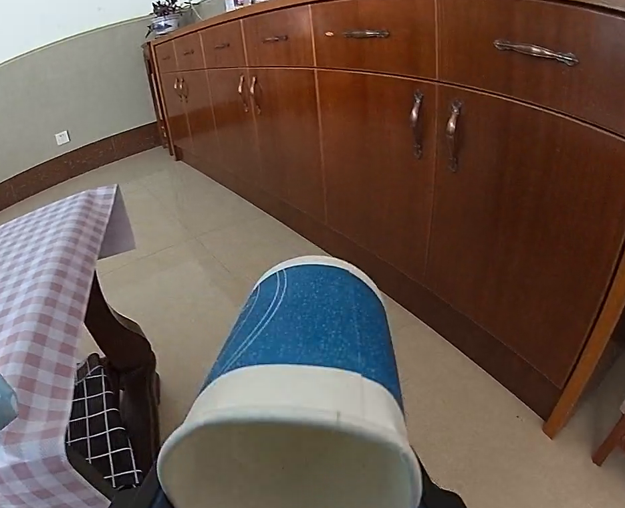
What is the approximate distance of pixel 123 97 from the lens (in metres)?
2.464

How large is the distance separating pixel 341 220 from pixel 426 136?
41.6 cm

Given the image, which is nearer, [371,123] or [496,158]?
[496,158]

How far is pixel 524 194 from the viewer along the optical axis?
607mm

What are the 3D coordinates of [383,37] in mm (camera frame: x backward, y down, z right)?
(-739, -443, 144)

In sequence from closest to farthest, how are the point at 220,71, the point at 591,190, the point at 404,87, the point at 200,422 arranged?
the point at 200,422
the point at 591,190
the point at 404,87
the point at 220,71

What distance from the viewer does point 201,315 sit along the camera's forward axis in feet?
3.425

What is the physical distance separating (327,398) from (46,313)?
0.368 meters

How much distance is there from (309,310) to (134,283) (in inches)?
48.65

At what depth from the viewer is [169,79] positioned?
1.955 meters

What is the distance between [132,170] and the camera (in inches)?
91.62

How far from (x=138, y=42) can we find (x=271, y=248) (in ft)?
6.699

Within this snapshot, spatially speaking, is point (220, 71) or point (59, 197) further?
point (59, 197)

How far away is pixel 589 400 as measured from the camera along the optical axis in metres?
0.721

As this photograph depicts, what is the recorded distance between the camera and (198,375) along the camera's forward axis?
33.69 inches

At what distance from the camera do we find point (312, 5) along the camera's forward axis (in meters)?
0.862

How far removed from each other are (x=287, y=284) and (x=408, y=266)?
2.751 ft

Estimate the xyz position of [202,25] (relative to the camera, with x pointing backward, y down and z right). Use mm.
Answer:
(-1373, -905, -390)

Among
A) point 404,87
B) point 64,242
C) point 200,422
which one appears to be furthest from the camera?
point 404,87

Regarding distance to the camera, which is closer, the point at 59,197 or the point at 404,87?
the point at 404,87

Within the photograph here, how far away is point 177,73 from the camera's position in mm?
1821

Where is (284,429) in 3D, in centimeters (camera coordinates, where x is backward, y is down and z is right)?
(-7.0, 3.2, -0.5)

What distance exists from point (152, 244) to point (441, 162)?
107.9 cm
